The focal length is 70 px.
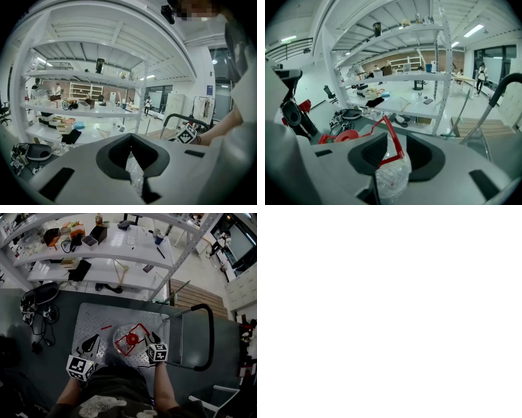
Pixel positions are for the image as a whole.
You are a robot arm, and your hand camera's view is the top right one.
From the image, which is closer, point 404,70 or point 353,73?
point 404,70

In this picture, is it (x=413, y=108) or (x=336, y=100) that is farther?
(x=336, y=100)

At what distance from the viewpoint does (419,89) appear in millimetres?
2902

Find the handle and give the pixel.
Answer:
(393, 135)

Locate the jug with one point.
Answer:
(392, 179)

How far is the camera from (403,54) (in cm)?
463.1

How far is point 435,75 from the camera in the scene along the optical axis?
1.514 feet

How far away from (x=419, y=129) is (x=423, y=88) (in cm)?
255.7

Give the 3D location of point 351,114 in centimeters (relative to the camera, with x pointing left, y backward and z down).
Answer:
(94.0, -132.8, 28.0)

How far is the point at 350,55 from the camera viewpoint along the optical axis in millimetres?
693

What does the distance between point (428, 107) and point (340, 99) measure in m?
1.84

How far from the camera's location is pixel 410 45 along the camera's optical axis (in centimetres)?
80.0

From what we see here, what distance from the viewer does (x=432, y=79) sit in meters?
0.49

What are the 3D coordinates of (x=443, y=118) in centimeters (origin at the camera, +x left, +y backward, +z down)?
(-118.8, -129.0, 40.0)

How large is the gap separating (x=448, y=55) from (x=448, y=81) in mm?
210

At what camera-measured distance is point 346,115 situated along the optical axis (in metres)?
1.27

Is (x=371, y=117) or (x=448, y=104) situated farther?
(x=448, y=104)

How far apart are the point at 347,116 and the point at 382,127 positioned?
3.003ft

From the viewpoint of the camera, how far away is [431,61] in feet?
12.62
